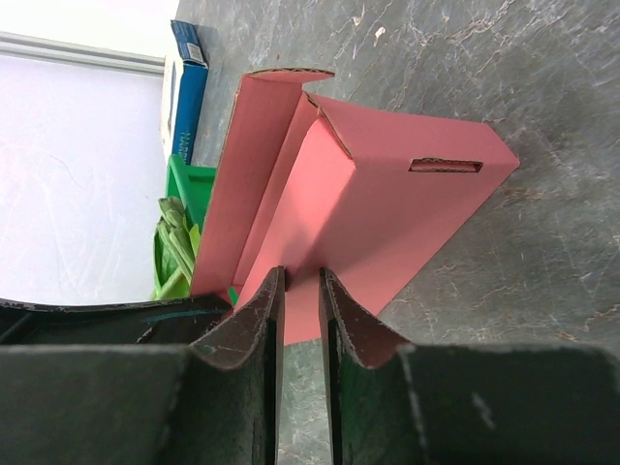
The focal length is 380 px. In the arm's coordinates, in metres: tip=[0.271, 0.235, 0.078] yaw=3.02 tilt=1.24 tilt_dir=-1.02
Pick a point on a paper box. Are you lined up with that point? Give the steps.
Paper box: at (387, 203)
Going straight down, the gripper lands at: (362, 273)
Offset right in the picture ~ 0.031 m
Offset up in the picture ~ 0.029 m
Picture right, in the arm's axes = (cos(yaw), sin(yaw)) = (cos(3.02), sin(3.02)) = (-0.993, 0.121)
Picture up, in the arm's axes = (-sin(yaw), cos(yaw)) = (-0.121, -0.993)
Move = offset right * picture right + offset up * picture up = 0.031 * (-0.993, 0.121) + 0.029 * (-0.121, -0.993) = (-0.034, -0.025) m
New position = tip + move = (0.271, 0.235) + (-0.034, -0.025) = (0.237, 0.210) m
Distance to move = sqrt((-0.034)**2 + (-0.025)**2) = 0.042 m
Lined up (within 0.02 m)? 0.042 >= 0.02, so no
